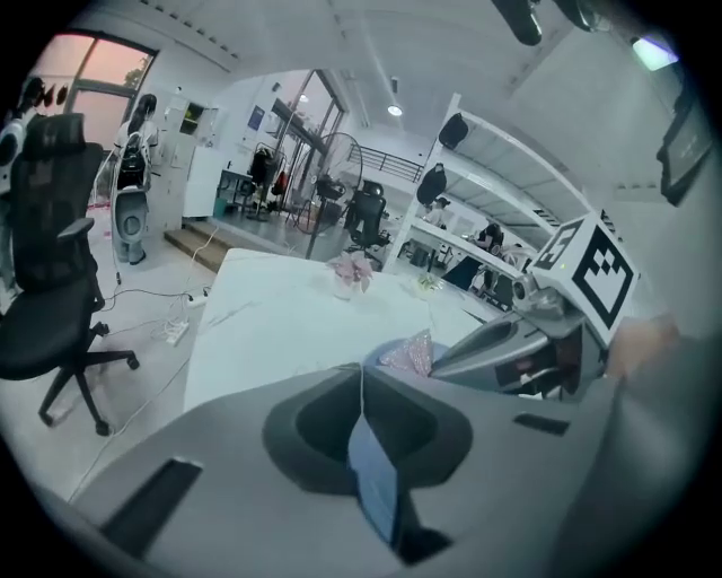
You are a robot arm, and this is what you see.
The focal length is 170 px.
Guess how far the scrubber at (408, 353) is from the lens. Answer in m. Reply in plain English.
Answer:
The camera sees the scrubber at (408, 353) at a depth of 0.161 m.
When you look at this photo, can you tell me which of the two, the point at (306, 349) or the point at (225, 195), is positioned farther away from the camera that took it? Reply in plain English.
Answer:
Of the point at (306, 349) and the point at (225, 195), the one farther from the camera is the point at (225, 195).
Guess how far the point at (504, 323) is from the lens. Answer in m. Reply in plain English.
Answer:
The camera is separated from the point at (504, 323) by 0.133 m.
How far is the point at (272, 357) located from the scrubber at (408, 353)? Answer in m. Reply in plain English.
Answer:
The distance of the point at (272, 357) from the scrubber at (408, 353) is about 0.138 m.
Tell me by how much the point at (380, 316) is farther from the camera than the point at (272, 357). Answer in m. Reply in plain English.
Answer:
Relative to the camera, the point at (380, 316) is deeper than the point at (272, 357) by 0.160 m.
